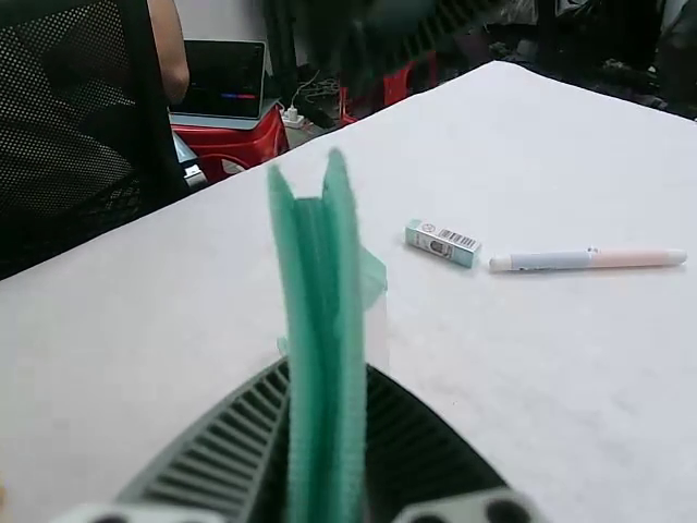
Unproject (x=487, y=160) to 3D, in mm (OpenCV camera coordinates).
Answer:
(126, -94, 451)

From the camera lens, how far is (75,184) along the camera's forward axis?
511 mm

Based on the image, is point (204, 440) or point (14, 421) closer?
point (204, 440)

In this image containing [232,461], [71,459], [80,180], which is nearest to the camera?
[232,461]

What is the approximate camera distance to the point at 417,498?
85 millimetres

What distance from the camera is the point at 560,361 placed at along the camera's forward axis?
294mm

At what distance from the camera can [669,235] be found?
365mm

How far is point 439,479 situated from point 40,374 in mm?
304

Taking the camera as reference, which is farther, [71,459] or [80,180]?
[80,180]

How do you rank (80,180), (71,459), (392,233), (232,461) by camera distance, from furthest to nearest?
(80,180) > (392,233) > (71,459) > (232,461)

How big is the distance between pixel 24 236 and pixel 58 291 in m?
0.189

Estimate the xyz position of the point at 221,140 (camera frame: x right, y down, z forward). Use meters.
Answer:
(-0.295, -0.284, 1.133)

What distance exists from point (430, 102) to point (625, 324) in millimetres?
320

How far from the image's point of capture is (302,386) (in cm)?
10.3

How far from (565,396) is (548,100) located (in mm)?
362

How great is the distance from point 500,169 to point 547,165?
42 mm

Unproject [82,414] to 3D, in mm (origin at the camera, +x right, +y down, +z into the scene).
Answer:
(-154, 87, 285)

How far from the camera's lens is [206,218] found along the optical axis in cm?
41.2

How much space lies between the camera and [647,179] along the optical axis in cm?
41.8

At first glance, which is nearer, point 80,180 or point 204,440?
point 204,440

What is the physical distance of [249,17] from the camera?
1760mm

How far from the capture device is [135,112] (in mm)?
516

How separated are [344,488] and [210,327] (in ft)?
0.812
